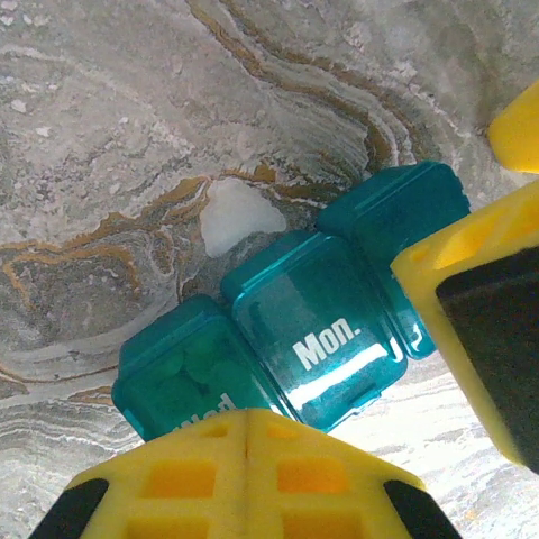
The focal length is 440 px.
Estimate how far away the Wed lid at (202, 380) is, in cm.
8.7
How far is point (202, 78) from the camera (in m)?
0.102
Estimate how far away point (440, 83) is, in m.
0.116
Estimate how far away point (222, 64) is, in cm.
10.2
